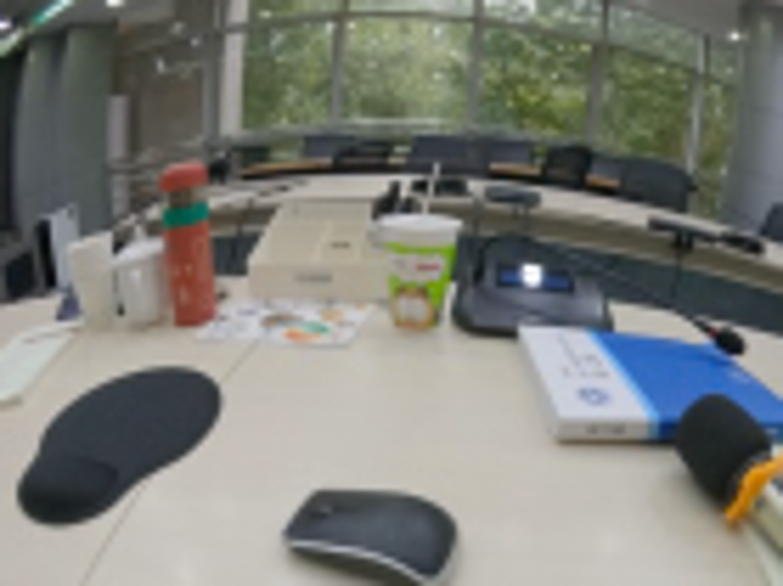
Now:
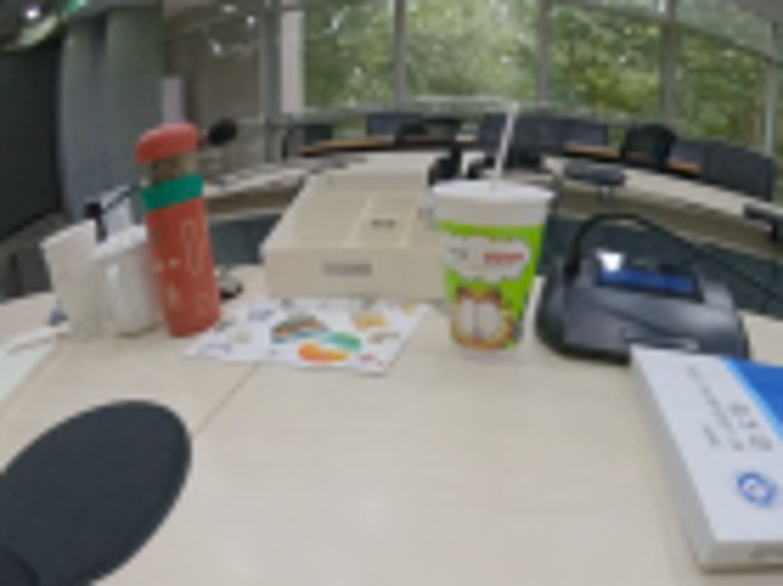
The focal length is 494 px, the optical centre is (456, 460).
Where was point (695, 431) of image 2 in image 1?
[555, 369]
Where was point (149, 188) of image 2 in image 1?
[169, 211]
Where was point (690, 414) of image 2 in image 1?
[553, 360]
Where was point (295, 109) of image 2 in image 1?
[233, 131]
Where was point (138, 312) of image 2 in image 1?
[150, 308]
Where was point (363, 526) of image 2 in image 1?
[346, 424]
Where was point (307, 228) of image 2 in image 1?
[280, 247]
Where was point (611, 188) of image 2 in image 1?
[526, 209]
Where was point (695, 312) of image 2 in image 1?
[571, 302]
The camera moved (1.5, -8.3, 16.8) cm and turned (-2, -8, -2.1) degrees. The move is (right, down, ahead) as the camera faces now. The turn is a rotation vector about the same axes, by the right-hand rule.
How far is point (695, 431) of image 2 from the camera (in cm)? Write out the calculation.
Same point in image 1: (555, 369)
Lens distortion: too large to triangulate
Depth by eye ≈ 28.7 cm
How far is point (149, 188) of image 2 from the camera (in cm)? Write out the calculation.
Same point in image 1: (169, 211)
Lens distortion: too large to triangulate
Depth by eye ≈ 34.3 cm
